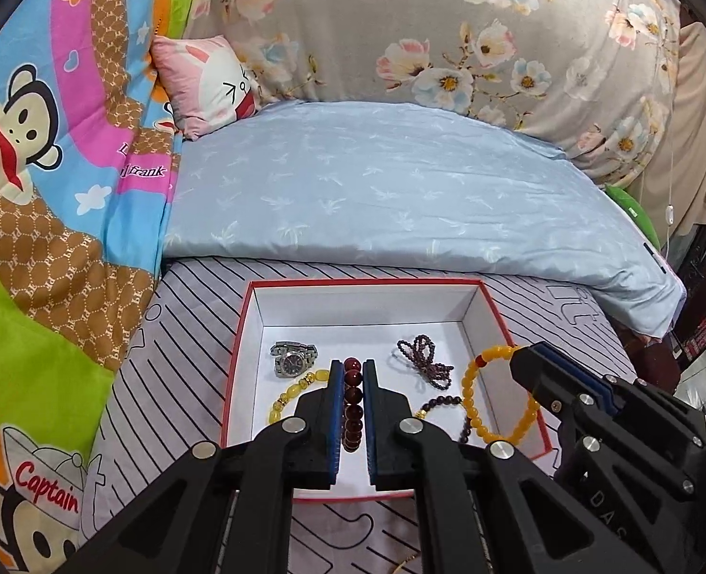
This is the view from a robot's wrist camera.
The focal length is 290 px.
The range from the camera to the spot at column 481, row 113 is 0.902 meters.
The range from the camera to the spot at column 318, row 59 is 0.768 meters.
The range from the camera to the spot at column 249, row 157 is 0.533 meters.
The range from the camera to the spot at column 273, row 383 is 0.253 meters.
